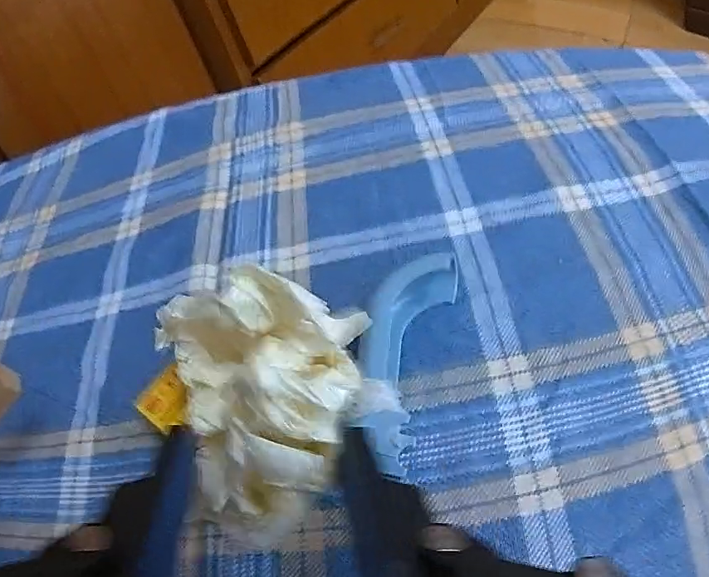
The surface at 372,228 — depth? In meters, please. 0.201 m
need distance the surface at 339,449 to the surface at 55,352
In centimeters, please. 15.1 cm
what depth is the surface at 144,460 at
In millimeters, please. 154 mm
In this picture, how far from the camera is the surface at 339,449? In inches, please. 4.3 in
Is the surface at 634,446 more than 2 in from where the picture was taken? Yes
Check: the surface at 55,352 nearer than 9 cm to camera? No
